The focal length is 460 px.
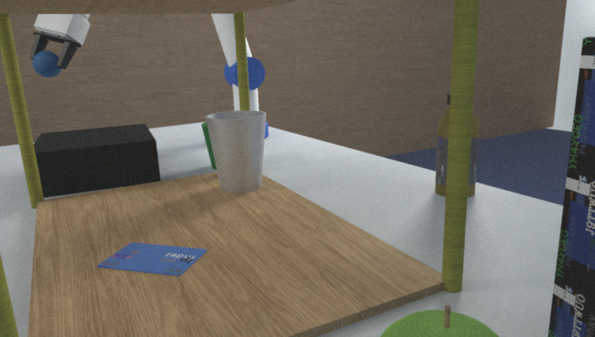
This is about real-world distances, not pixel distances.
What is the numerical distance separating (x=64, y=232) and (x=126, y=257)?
0.383ft

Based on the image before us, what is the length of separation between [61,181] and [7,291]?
0.485 meters

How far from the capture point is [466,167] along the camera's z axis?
0.343m

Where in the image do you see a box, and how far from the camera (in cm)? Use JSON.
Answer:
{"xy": [96, 159], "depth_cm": 67.2}

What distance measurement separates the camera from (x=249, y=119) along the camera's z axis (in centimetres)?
58.8

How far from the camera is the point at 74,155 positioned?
0.659 metres

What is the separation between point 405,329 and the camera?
0.710ft

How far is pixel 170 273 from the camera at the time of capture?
1.314ft

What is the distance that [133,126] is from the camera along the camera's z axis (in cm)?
83.9

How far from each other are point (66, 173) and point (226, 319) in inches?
17.53

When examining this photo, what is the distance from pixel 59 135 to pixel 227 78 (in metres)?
0.370

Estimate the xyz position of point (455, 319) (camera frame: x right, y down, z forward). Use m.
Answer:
(0.075, 0.071, 0.218)

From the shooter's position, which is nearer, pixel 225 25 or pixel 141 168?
pixel 141 168

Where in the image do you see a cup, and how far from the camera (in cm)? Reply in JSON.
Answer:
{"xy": [238, 148], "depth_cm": 59.6}

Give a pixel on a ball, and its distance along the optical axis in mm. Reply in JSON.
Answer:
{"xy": [46, 64], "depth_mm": 820}

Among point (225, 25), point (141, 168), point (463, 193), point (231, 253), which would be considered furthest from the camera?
point (225, 25)

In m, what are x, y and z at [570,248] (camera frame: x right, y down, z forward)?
(0.151, 0.044, 0.254)

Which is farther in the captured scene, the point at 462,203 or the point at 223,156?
the point at 223,156

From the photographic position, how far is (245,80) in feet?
2.331

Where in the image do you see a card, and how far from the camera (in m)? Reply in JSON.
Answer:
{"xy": [154, 258], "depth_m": 0.430}

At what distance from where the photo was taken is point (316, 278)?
384 millimetres
